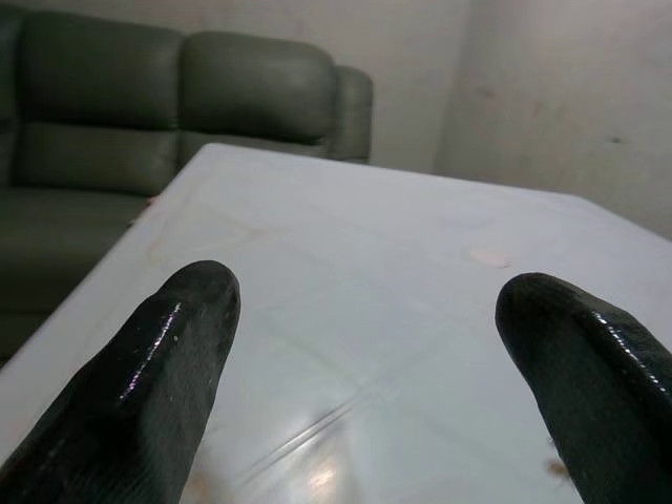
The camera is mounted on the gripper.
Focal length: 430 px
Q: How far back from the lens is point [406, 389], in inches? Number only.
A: 10.4
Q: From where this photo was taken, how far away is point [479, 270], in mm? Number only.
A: 452
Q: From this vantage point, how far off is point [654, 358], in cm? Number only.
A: 6.4
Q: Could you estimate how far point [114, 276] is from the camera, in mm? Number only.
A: 327
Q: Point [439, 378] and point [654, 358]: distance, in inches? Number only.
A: 8.9
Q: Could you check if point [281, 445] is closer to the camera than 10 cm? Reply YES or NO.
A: NO
